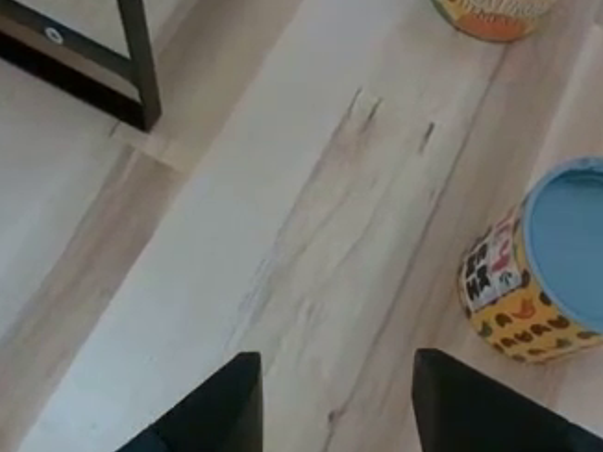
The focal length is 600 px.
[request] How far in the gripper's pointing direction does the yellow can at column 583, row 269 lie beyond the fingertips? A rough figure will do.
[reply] 9 cm.
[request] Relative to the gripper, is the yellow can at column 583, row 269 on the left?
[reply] No.
